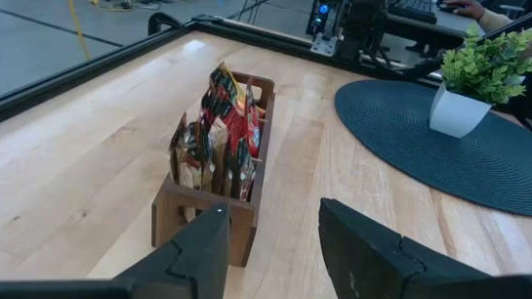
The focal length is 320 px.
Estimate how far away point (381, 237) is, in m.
0.074
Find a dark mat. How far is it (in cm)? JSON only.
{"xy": [416, 141], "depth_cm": 47.1}
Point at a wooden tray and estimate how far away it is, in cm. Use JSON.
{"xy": [239, 235], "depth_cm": 23.3}
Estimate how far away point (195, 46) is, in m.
0.661
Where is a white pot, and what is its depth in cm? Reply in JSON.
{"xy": [456, 110], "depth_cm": 48.0}
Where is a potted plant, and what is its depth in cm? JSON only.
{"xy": [484, 66], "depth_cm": 43.6}
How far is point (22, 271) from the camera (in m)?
0.222
